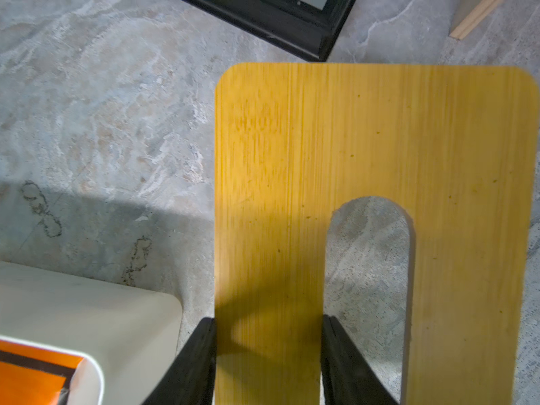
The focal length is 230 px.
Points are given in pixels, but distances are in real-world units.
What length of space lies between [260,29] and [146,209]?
17.9 centimetres

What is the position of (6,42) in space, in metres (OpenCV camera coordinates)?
(-0.253, -0.143, 0.211)

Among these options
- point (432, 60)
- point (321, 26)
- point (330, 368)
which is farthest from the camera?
point (432, 60)

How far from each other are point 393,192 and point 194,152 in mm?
169

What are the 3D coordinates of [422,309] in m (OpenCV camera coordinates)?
(0.054, 0.035, 0.083)

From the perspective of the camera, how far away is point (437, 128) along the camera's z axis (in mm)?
84

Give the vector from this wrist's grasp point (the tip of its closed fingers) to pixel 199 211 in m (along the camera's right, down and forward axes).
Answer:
(-0.061, -0.042, 0.106)

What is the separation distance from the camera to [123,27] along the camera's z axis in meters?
0.211

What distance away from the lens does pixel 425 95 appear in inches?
3.29

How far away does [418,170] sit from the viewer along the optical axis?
8.5 cm

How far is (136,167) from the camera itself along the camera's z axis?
204 millimetres

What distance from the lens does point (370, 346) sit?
0.643 feet

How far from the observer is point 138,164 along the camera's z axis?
0.670ft

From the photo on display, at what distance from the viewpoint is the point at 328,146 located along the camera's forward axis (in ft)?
0.275

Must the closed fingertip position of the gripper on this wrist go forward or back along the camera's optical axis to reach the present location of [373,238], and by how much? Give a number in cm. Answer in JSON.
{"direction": "forward", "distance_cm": 10.5}

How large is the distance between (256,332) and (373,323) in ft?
0.515

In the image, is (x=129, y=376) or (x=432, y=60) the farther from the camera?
(x=432, y=60)

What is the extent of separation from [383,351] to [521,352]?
0.385 ft

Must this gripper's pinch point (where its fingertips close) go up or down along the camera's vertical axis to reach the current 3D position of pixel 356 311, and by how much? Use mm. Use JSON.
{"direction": "down", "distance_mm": 37}

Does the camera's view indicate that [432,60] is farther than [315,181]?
Yes

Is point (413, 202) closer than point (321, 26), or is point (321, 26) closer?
point (413, 202)

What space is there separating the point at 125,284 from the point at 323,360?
0.193m

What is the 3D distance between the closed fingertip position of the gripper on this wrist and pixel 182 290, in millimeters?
129

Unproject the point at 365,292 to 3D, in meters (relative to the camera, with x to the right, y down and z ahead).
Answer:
(0.081, 0.072, 0.198)

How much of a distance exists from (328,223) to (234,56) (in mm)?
191

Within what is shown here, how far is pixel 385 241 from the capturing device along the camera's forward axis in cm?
20.0

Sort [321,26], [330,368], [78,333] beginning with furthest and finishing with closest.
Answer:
[321,26]
[78,333]
[330,368]
